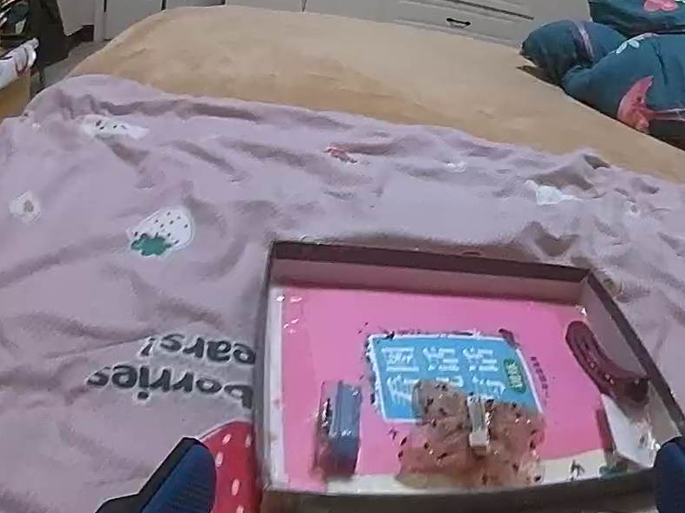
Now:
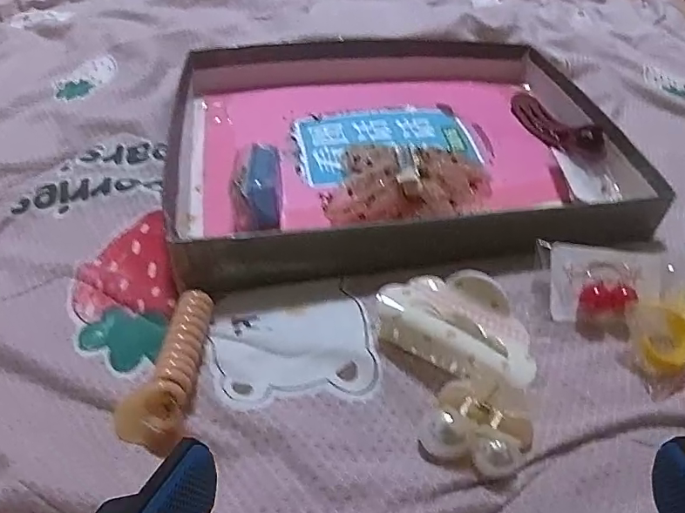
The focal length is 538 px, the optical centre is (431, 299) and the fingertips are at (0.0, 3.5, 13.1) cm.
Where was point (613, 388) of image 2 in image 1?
out of view
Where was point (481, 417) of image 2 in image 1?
out of view
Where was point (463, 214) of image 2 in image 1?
[522, 481]
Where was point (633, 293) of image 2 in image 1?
out of view
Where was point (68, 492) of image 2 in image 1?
out of view
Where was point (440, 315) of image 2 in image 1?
out of view
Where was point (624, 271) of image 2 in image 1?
out of view
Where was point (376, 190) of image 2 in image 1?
[449, 447]
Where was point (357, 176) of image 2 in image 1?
[432, 428]
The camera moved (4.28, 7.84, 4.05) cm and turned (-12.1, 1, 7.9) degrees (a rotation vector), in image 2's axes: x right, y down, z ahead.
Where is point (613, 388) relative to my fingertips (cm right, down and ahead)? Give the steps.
Match in image 1: out of view, so can't triangulate
Depth by eye ≈ 24.8 cm
Right of the camera ≈ 8.8 cm
Down from the camera ≈ 4.3 cm
Offset = (right, down, depth) − fingertips = (8.8, 4.3, 24.8) − (0.0, 3.5, 13.1) = (8.8, 0.8, 11.7) cm
Between the fingers? no
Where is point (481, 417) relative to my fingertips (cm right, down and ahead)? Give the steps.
Match in image 1: out of view, so can't triangulate
Depth by eye ≈ 20.8 cm
Right of the camera ≈ 2.0 cm
Down from the camera ≈ 4.7 cm
Offset = (right, down, depth) − fingertips = (2.0, 4.7, 20.8) − (0.0, 3.5, 13.1) = (2.0, 1.2, 7.7) cm
Between the fingers? no
